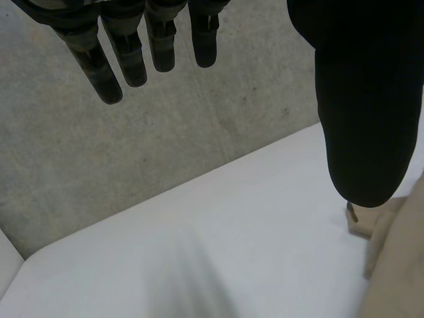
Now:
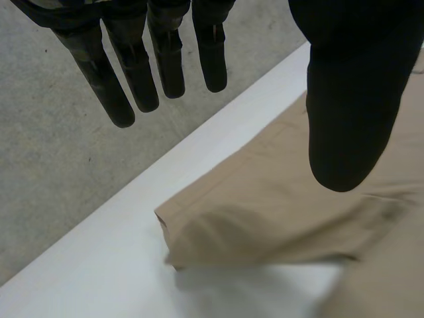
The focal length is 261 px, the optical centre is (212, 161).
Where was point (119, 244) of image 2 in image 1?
[150, 243]
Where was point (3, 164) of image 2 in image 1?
[80, 148]
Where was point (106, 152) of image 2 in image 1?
[160, 158]
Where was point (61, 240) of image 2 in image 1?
[104, 221]
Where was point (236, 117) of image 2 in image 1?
[280, 157]
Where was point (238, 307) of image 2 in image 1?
out of view
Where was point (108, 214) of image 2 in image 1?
[147, 212]
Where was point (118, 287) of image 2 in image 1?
[142, 281]
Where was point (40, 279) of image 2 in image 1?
[81, 249]
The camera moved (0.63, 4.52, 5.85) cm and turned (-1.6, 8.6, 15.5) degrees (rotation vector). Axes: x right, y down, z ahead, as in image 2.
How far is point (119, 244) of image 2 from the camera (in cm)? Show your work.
In image 1: (150, 243)
Lens distortion: small
With the camera's turn undone = (150, 243) rotated by (1.6, -8.6, -15.5) degrees = (133, 258)
Shift in x = 133 - 119 = 14 px
Pixels from centre = 133 - 212 = -79 px
Depth = (focal length × move right - pixels from centre × move ahead) / shift = (261 × 0.63 - (-79) × 5.85) / 14 = (164.43 - (-462.15)) / 14 = 626.58 / 14 = 44.8 cm
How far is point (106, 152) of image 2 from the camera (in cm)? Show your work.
In image 1: (160, 158)
Lens distortion: small
With the camera's turn undone = (160, 158) rotated by (1.6, -8.6, -15.5) degrees = (118, 171)
Shift in y = 171 - 152 = 19 px
Pixels from centre = 171 - 161 = 10 px
Depth = (focal length × move down - pixels from centre × move ahead) / shift = (261 × 4.52 - 10 × 5.85) / 19 = (1179.72 - 58.5) / 19 = 1121.22 / 19 = 59.0 cm
